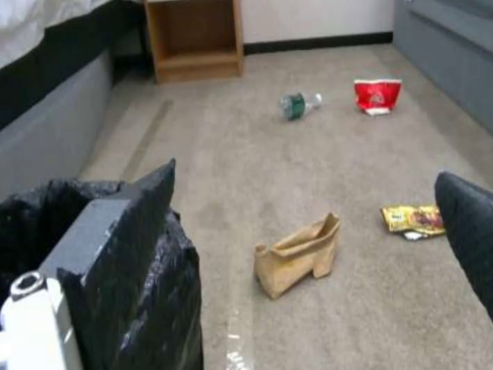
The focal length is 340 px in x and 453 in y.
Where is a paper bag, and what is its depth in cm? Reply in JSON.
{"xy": [298, 254], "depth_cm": 63.3}
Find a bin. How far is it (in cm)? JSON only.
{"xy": [7, 238], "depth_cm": 34.9}
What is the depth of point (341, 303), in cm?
59.0
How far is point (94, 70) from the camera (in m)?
1.128
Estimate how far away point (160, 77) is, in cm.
156.8
